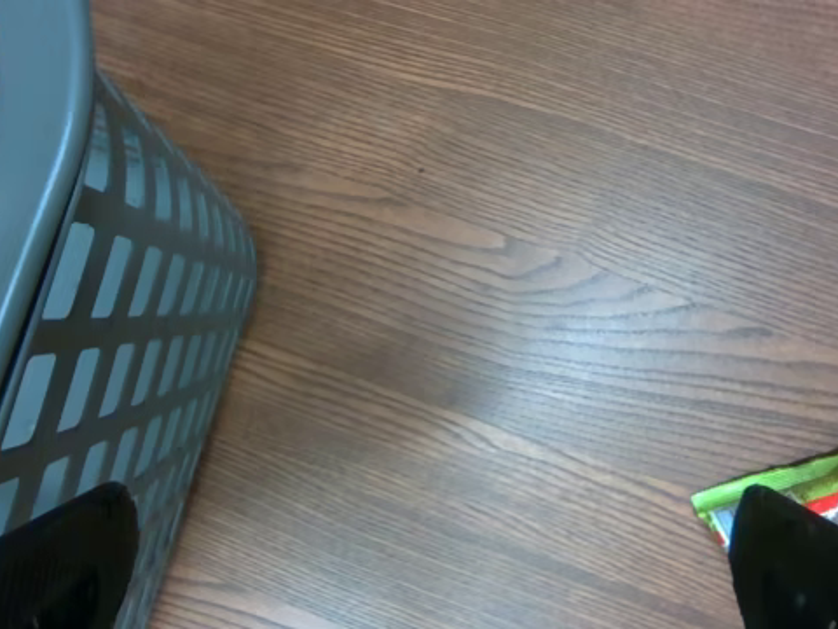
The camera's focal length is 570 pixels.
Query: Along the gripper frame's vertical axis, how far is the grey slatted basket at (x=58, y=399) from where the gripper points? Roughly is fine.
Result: In the gripper's frame, the vertical correction needed to align with the grey slatted basket at (x=58, y=399) is 2 centimeters down.
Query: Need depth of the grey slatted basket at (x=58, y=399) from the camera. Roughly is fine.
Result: 16 centimeters, roughly.
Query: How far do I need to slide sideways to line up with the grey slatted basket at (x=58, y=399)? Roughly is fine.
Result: 11 centimeters to the left to line up with the grey slatted basket at (x=58, y=399).
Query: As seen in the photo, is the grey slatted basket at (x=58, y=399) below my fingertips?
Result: No.
